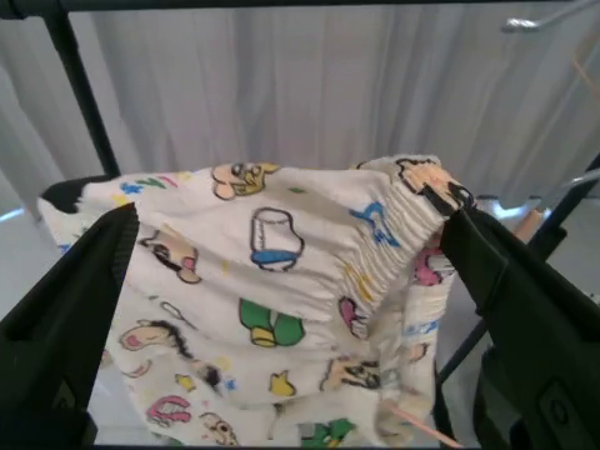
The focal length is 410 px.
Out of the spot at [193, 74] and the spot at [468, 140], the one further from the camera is the spot at [468, 140].
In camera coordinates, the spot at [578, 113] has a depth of 1.5 metres.
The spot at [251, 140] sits 1.5 metres from the camera.
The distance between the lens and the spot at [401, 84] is 1.4 metres.
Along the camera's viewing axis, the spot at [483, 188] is 1.8 metres out.
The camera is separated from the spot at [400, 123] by 1.5 metres.
